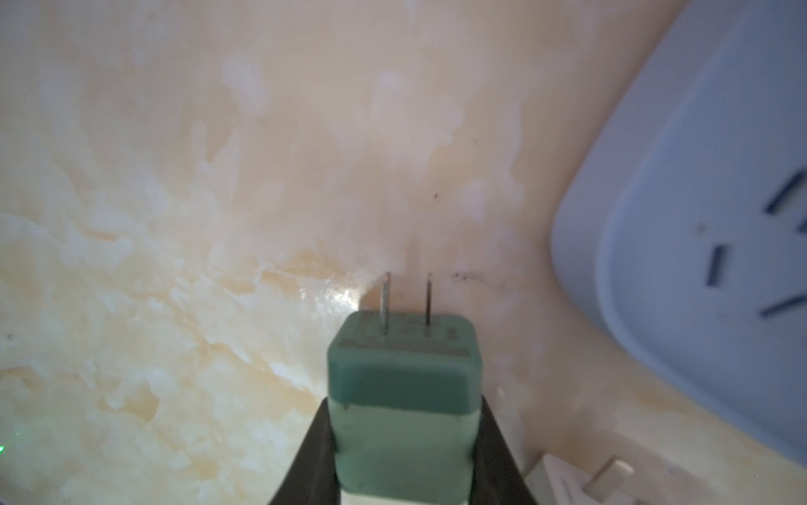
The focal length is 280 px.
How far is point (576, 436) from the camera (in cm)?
9.5
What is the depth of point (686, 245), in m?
0.051
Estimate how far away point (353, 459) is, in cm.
7.6
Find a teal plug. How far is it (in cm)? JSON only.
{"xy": [404, 362], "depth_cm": 7.0}
